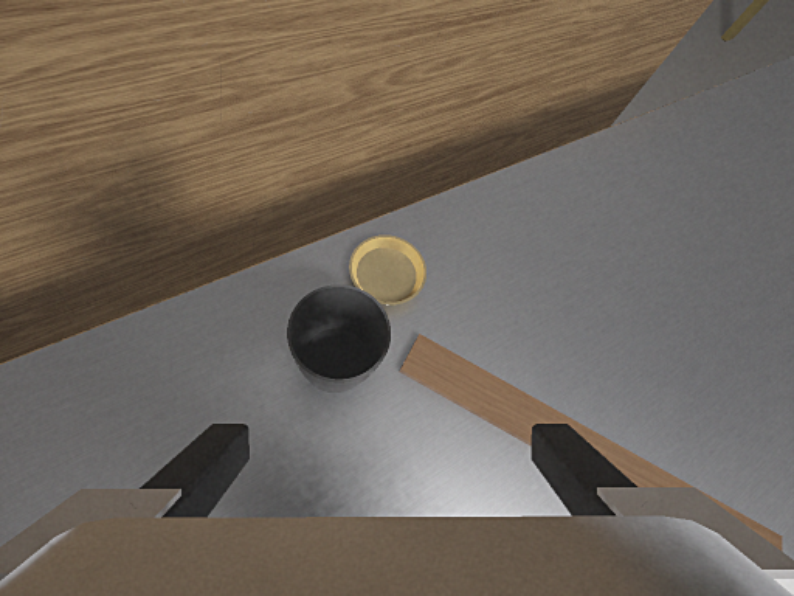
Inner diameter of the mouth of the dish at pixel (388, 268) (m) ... 0.05
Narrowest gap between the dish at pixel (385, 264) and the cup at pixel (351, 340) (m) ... 0.02
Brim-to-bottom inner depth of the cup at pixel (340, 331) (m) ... 0.05
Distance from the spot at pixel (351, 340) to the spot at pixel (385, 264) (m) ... 0.06
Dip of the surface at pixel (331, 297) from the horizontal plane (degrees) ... 86
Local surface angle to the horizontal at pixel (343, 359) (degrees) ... 0
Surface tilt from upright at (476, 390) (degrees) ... 90
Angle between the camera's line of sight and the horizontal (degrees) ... 64
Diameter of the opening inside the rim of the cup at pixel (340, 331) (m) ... 0.05
